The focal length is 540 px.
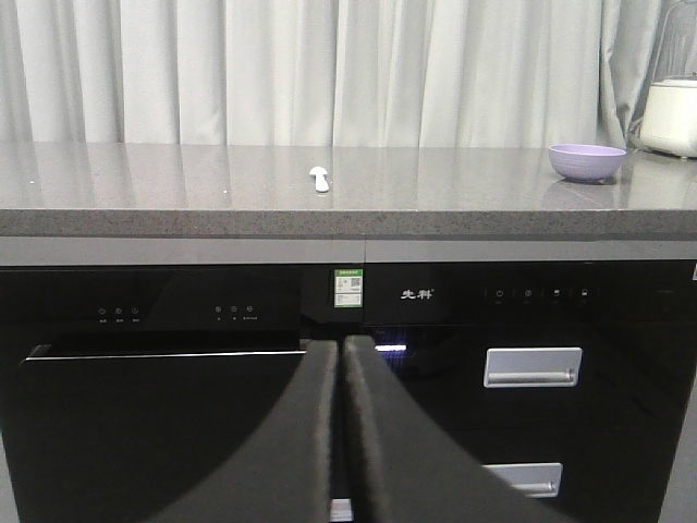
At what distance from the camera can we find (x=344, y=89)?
1.340 metres

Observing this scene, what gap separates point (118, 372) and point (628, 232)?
79.3cm

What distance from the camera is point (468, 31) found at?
134.2cm

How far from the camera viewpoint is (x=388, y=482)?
0.222ft

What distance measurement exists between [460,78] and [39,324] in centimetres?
106.1

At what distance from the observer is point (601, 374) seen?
3.037ft

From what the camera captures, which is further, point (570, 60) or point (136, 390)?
point (570, 60)

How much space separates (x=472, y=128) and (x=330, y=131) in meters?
0.369

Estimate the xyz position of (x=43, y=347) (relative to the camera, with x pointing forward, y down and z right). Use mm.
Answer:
(786, 154, -421)

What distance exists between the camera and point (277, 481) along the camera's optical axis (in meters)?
0.067

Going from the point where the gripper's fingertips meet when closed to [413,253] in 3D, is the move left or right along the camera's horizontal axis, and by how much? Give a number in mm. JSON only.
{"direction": "right", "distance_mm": 119}

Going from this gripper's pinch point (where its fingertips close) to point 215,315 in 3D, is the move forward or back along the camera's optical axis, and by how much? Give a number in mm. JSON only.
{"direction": "forward", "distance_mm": 668}

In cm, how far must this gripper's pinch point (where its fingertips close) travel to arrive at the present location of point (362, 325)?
75.9

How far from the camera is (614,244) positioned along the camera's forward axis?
848 millimetres

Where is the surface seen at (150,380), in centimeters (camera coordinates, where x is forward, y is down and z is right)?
(80.3, 20.8, -27.3)

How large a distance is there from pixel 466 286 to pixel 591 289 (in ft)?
0.671

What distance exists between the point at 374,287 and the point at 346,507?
42.8 centimetres

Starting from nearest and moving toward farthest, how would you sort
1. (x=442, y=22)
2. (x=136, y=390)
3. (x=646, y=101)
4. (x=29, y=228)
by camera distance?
1. (x=29, y=228)
2. (x=136, y=390)
3. (x=442, y=22)
4. (x=646, y=101)

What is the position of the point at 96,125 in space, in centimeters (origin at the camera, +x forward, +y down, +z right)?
(136.1, -28.5, -59.8)

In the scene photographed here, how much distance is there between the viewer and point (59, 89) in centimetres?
134.7

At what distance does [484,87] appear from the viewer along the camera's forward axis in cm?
138.8

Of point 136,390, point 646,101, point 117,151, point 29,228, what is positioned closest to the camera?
point 29,228

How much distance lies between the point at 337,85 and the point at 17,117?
0.807 m

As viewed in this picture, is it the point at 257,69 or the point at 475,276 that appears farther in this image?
the point at 257,69

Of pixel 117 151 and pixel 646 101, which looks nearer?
pixel 117 151

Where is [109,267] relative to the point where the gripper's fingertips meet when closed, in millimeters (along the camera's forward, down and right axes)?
(635, 8, -314)

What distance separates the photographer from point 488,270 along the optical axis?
855 millimetres
